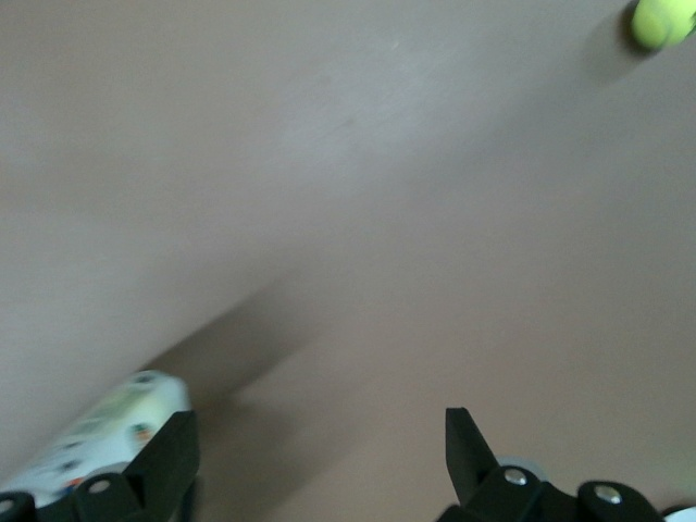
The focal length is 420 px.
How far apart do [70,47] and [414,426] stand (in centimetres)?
53.0

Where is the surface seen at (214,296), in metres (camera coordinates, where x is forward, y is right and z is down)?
(0.439, -0.142, 0.035)

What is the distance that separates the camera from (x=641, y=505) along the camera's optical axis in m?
0.092

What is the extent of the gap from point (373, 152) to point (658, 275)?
39.6cm

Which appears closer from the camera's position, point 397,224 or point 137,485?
point 137,485

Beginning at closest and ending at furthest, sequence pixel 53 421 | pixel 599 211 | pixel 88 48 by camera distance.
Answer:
pixel 88 48 < pixel 53 421 < pixel 599 211

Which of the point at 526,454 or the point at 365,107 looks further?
the point at 526,454

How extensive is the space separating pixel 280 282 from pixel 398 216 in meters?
0.146

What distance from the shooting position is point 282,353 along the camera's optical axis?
1.508 feet

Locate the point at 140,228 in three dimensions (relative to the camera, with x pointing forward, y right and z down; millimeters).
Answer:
(418, -209, -34)

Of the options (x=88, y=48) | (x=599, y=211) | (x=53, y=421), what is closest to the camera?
(x=88, y=48)

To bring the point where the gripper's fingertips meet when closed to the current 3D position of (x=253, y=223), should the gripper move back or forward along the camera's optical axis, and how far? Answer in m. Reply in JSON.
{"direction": "forward", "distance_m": 0.271}

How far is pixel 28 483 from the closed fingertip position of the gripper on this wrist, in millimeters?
217

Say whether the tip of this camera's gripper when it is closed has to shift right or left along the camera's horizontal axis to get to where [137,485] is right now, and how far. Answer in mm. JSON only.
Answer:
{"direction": "left", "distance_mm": 47}

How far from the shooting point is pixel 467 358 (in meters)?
0.497

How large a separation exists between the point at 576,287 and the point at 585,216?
0.281 ft

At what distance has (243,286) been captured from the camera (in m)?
0.442

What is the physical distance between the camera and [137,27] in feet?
1.287

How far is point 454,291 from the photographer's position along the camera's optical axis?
48.3 cm

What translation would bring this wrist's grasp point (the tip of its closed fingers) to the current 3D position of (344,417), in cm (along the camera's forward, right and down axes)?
(31.8, 0.4, 11.7)

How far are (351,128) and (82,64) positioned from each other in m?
0.261

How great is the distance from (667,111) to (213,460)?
663mm

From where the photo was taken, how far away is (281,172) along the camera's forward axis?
433 millimetres

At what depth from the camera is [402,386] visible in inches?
19.24

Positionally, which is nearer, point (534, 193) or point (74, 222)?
point (74, 222)

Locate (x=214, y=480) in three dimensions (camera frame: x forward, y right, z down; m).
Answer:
(0.467, -0.152, 0.243)

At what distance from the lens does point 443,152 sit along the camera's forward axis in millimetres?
458
